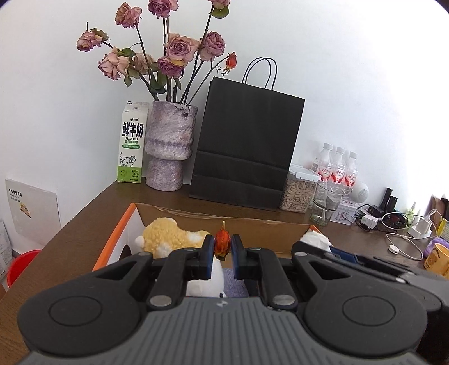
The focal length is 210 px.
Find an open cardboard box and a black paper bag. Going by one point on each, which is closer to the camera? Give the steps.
Open cardboard box: pixel (213, 221), depth ≈ 34.3 cm
Black paper bag: pixel (247, 148), depth ≈ 53.3 cm
Compare the depths: 34.3 < 53.3
Closer to the camera: open cardboard box
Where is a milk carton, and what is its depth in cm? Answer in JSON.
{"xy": [131, 143], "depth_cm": 52.6}
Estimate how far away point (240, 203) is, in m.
0.57
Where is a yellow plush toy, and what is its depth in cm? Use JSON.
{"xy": [165, 237], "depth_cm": 23.6}
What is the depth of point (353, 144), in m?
0.64
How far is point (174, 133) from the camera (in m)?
0.50
